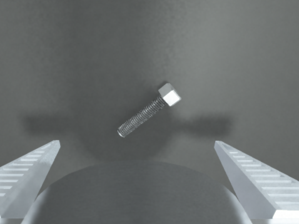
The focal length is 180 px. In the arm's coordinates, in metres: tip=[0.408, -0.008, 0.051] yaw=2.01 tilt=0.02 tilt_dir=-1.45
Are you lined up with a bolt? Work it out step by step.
Bolt: pixel (151, 108)
Where the gripper would land: (137, 123)
Error right in the picture ≈ 0.010 m
Error up in the picture ≈ 0.015 m
Picture right, in the arm's axes = (cos(yaw), sin(yaw)) = (cos(2.01), sin(2.01)) = (-0.425, 0.905)
Picture up, in the arm's axes = (-sin(yaw), cos(yaw)) = (-0.905, -0.425)
Move = error right · picture right + error up · picture up = 0.010 · (-0.425, 0.905) + 0.015 · (-0.905, -0.425) = (-0.018, 0.003) m
Target = tip + move = (0.408, -0.008) + (-0.018, 0.003) = (0.390, -0.005) m
Distance to move = √((-0.018)² + 0.003²) = 0.018 m
Lined up (within 0.02 m)? 0.018 < 0.02, so yes
